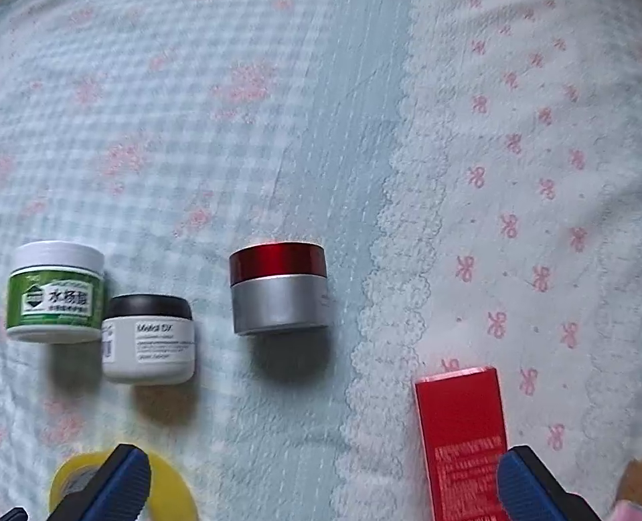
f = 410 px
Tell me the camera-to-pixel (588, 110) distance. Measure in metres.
The camera is separated from pixel (588, 110) by 0.249 m.
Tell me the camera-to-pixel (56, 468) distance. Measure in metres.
The camera is separated from pixel (56, 468) by 0.227 m.
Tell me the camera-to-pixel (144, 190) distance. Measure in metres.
The camera is separated from pixel (144, 190) by 0.276 m.
